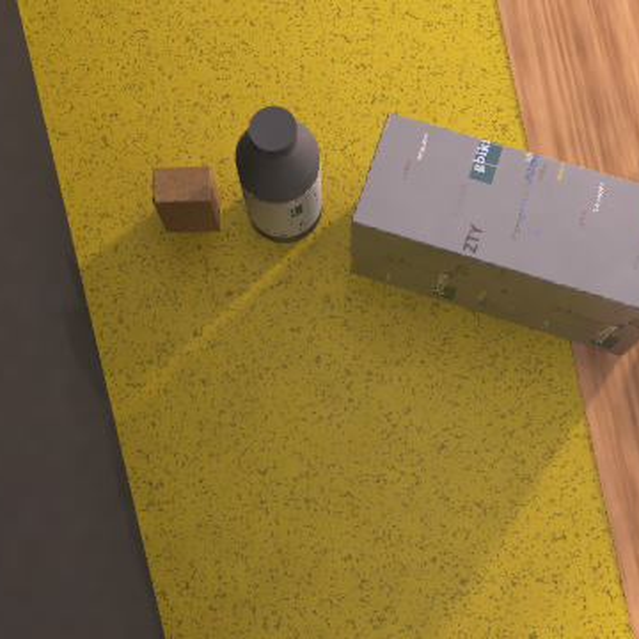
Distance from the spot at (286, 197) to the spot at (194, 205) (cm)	7.6 cm
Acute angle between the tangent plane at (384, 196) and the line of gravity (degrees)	90 deg
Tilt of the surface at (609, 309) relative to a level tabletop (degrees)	89 deg
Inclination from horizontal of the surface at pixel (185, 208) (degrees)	88 deg
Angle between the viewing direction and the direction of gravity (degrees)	14 deg
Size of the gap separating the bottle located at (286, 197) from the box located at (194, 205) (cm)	2.0 cm
